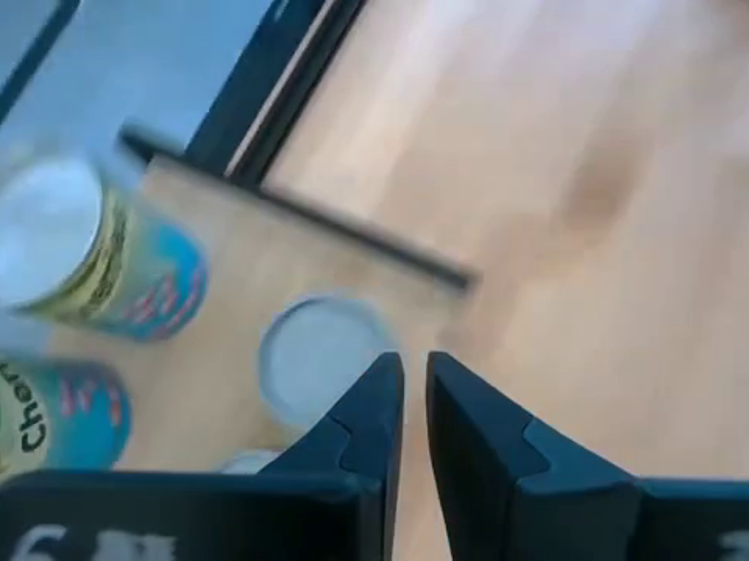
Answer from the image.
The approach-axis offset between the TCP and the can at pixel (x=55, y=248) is 80 mm.
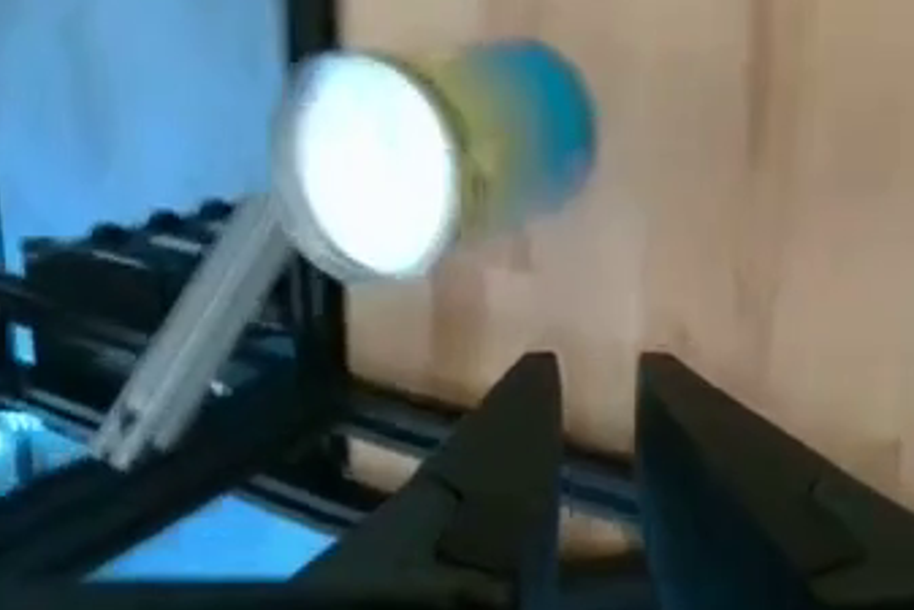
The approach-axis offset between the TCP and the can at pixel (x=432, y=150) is 134 mm.
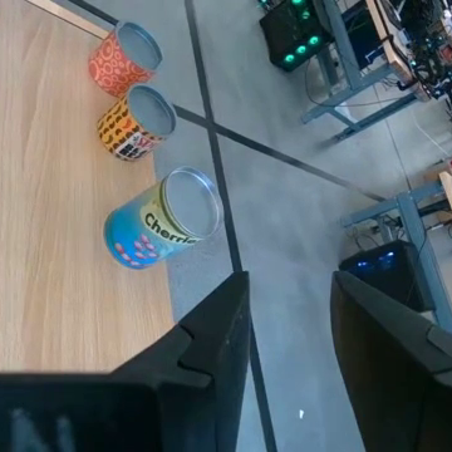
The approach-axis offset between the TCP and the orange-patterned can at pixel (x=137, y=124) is 314 mm.
